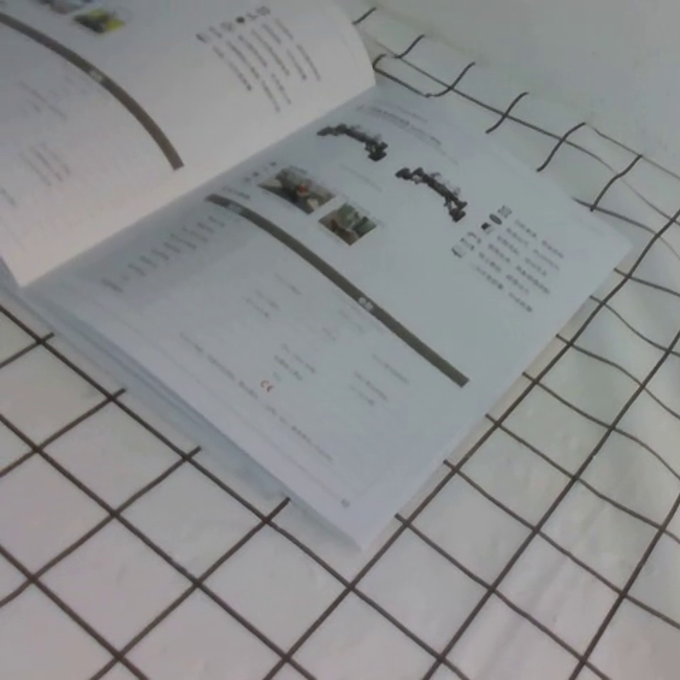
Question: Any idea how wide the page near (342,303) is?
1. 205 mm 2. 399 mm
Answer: 1

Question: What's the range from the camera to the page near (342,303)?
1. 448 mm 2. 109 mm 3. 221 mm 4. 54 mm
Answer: 1

